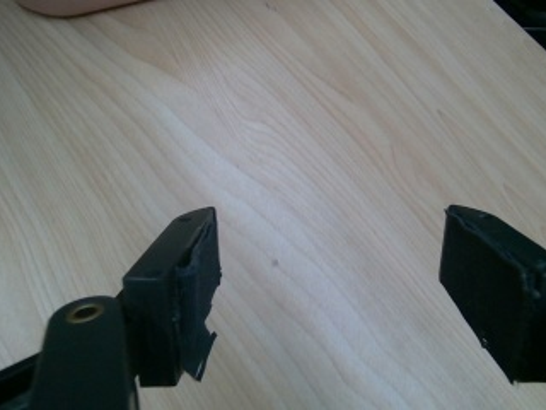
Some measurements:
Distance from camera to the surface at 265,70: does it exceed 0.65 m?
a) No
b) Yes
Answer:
a
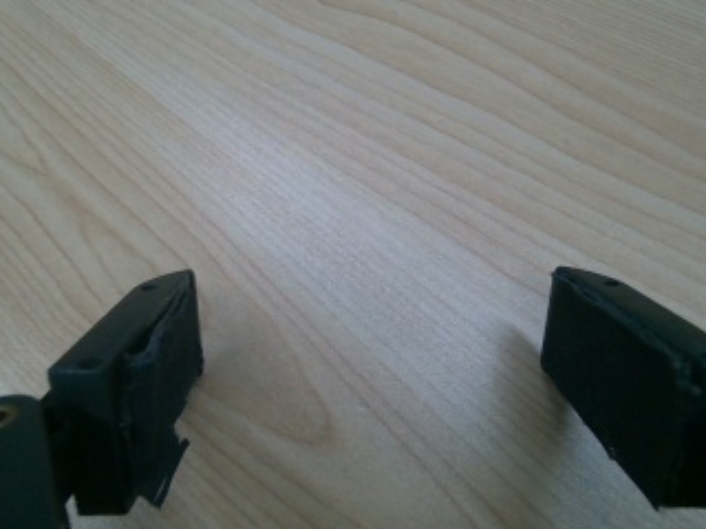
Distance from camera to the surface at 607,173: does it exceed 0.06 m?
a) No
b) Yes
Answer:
b
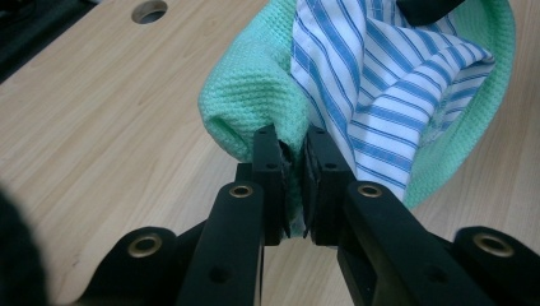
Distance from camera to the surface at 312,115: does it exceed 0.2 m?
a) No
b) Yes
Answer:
a
